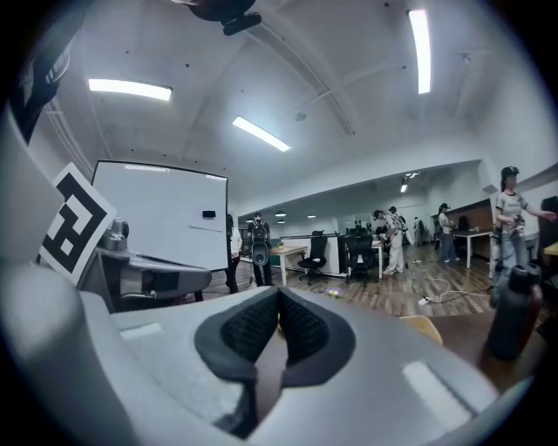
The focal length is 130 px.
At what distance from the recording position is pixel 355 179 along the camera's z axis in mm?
2590

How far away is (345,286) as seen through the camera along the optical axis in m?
2.273

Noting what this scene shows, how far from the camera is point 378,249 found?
2.429 meters

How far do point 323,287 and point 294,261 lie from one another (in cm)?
138.9

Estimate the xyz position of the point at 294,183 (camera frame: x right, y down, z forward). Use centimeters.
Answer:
(37.0, -119.2, 370.1)

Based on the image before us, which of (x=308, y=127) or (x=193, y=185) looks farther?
(x=308, y=127)

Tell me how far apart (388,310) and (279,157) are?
14.375 ft

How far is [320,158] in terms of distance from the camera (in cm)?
312.0

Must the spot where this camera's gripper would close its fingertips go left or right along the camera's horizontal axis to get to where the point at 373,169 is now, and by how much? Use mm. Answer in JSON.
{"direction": "right", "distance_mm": 1930}

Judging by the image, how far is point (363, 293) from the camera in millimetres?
1863

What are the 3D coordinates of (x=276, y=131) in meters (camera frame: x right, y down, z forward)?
(-0.110, -2.195, 2.709)

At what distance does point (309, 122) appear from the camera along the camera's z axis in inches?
95.52

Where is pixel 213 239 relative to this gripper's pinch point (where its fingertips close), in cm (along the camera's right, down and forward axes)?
(-58.5, 7.5, 95.6)

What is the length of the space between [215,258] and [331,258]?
2.605m

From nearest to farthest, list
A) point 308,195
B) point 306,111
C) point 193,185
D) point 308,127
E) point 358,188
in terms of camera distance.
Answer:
point 193,185 < point 306,111 < point 308,127 < point 308,195 < point 358,188

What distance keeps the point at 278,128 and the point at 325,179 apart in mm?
1656

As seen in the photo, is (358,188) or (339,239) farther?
(358,188)

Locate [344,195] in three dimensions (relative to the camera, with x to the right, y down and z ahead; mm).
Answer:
(2620, -1198, 5075)

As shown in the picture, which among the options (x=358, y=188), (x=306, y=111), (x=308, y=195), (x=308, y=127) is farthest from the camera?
(x=358, y=188)

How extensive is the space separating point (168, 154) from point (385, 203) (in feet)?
24.977

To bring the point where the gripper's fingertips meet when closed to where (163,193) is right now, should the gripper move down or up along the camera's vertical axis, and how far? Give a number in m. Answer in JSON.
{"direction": "up", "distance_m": 0.291}

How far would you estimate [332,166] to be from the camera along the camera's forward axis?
2.926 meters

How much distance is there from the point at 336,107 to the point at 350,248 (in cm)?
271.1

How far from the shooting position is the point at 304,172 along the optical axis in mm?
3452

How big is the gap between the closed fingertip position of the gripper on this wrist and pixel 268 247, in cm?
245.5

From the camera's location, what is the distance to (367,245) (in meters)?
2.132

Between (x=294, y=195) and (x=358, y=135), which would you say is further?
(x=294, y=195)
